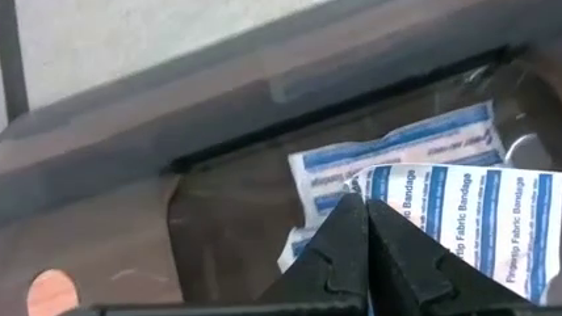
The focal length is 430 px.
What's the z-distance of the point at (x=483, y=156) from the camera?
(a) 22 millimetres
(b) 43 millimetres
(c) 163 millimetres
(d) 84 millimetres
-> c
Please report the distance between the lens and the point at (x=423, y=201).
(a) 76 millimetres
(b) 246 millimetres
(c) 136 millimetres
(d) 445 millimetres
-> c
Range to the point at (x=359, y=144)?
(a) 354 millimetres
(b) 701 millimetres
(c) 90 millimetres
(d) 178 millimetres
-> d
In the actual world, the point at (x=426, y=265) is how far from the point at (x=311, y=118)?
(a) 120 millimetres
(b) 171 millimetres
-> a
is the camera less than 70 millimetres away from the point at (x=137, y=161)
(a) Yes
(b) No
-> b
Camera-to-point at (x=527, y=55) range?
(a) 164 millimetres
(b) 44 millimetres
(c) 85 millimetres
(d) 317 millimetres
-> a
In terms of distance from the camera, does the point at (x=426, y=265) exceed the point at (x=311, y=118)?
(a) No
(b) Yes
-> a
